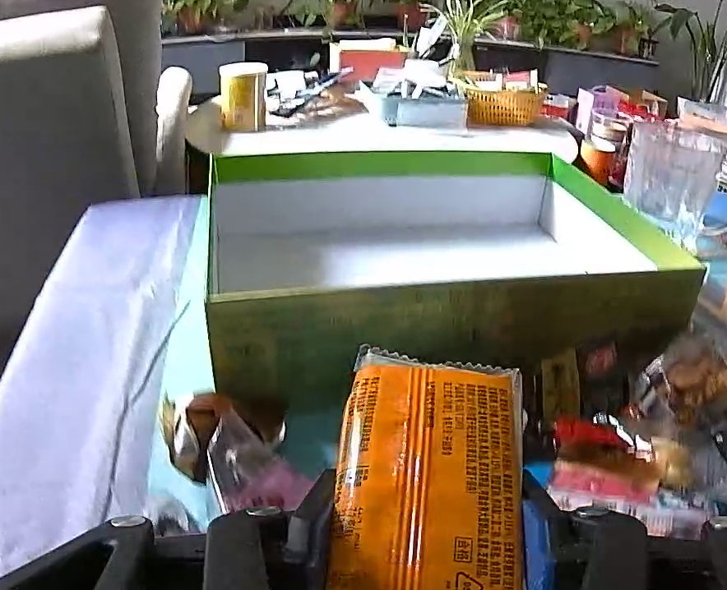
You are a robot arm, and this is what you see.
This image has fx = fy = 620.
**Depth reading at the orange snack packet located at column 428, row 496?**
12.1 centimetres

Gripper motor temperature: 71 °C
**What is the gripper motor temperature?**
The gripper motor is at 71 °C.

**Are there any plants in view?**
Yes, in the background

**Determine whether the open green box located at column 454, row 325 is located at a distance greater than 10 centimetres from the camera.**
Yes

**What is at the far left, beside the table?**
A light grey upholstered chair

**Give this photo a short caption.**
Gripper holding a packet at a cluttered table

